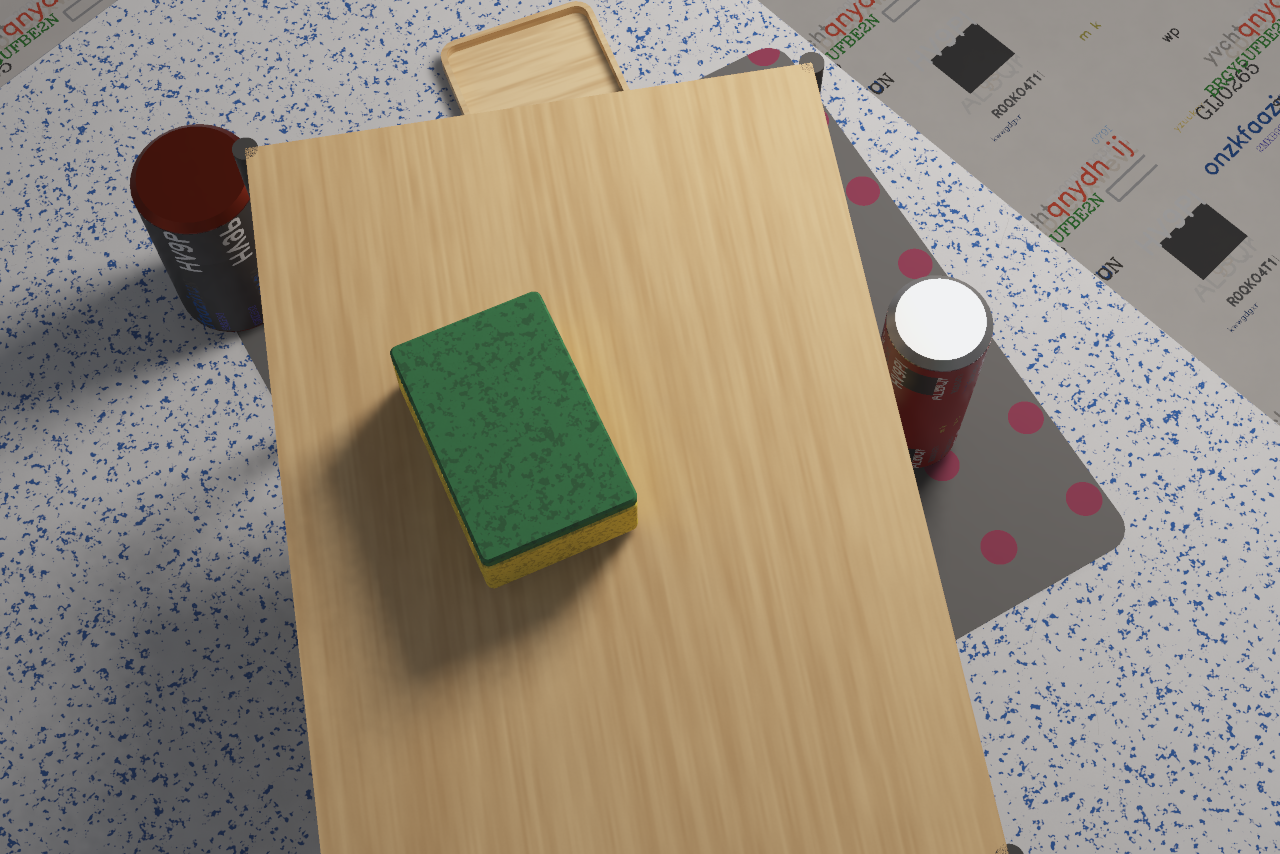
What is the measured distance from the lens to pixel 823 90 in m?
1.175

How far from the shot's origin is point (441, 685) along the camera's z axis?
741mm

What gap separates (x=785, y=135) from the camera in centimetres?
83.7

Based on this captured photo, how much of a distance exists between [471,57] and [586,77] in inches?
2.81

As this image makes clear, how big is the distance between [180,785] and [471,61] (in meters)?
0.462

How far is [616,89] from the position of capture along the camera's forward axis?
3.847 ft

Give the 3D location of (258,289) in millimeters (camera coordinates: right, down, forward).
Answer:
(-211, -76, 1078)

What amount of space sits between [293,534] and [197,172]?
317 millimetres

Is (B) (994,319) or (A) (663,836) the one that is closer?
(A) (663,836)

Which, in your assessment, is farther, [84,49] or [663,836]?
[84,49]

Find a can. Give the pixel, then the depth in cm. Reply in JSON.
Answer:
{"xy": [201, 224], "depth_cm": 100.3}

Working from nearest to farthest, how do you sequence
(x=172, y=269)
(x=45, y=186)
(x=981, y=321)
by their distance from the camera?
(x=981, y=321) < (x=172, y=269) < (x=45, y=186)

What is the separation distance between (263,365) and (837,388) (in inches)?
16.96

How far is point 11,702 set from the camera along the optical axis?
102.7 centimetres

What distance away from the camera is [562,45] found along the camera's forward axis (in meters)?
1.185

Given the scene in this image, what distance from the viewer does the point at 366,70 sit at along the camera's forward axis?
118.4 cm

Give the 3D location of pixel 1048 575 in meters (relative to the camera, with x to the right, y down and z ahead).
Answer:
(0.220, 0.080, 1.050)

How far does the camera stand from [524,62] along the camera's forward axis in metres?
1.181
